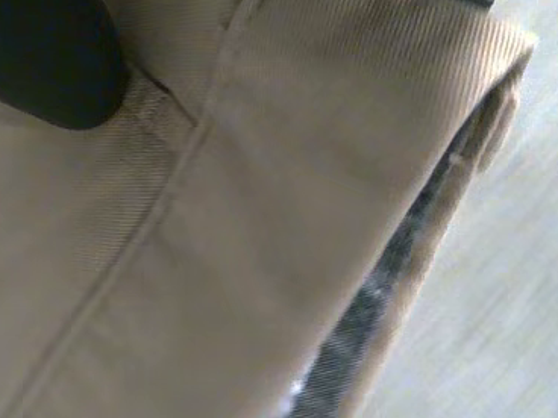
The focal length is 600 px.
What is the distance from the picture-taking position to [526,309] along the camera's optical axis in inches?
23.06

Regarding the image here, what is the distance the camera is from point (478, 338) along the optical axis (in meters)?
0.594

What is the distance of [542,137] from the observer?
0.584 meters

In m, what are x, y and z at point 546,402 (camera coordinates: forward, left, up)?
(0.582, -0.237, -0.171)

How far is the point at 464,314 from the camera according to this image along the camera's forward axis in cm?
59.6

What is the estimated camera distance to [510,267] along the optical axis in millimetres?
589

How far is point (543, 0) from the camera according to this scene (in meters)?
0.585

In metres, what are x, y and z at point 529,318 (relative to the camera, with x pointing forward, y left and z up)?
(0.585, -0.227, -0.098)

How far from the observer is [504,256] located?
0.590m

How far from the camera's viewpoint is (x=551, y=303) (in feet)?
1.909

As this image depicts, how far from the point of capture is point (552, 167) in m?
0.583
